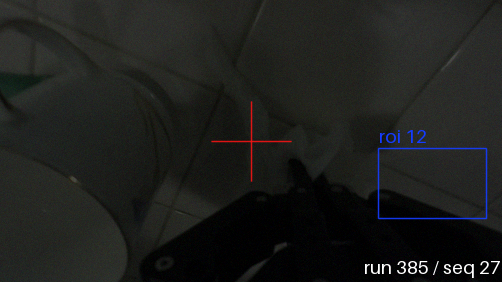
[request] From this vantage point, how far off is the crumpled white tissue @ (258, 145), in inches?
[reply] 6.8
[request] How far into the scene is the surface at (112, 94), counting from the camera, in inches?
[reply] 5.5
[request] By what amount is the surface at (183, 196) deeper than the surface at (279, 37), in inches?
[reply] 2.6
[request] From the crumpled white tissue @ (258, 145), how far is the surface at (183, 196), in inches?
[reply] 3.6
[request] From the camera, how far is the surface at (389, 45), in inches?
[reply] 6.4
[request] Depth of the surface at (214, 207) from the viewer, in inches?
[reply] 9.2
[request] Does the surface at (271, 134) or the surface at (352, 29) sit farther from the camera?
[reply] surface at (271, 134)
